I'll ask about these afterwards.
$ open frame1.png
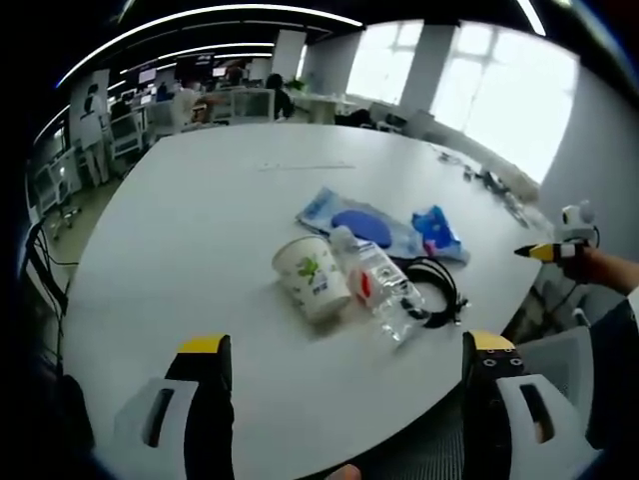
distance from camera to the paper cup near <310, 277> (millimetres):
214
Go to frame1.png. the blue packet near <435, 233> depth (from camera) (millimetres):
402
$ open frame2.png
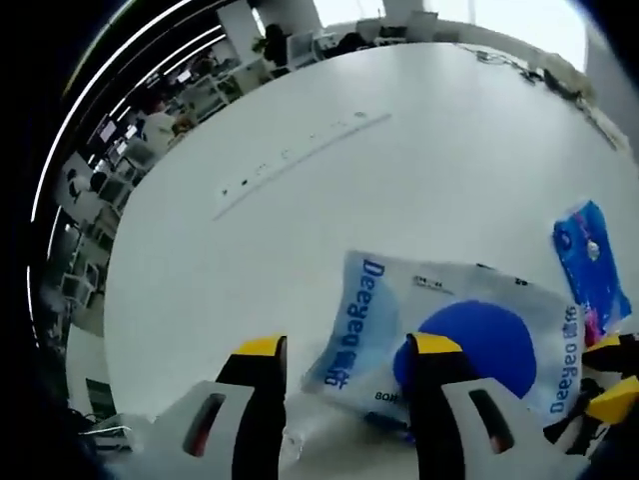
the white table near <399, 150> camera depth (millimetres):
226
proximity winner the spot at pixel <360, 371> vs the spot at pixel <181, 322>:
spot at pixel <360, 371>
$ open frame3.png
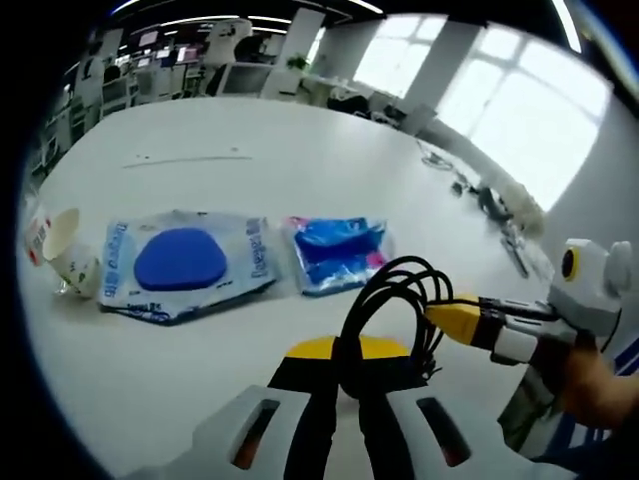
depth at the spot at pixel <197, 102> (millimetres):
523
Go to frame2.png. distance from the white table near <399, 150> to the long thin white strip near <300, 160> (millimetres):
127
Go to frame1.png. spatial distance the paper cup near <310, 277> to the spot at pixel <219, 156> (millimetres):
547
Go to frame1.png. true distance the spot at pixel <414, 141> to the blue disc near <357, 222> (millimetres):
1185
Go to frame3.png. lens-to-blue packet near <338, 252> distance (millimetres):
253
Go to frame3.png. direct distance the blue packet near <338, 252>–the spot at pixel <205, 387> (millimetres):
205
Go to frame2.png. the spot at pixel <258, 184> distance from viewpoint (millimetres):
253
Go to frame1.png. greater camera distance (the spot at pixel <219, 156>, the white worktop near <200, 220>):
spot at pixel <219, 156>
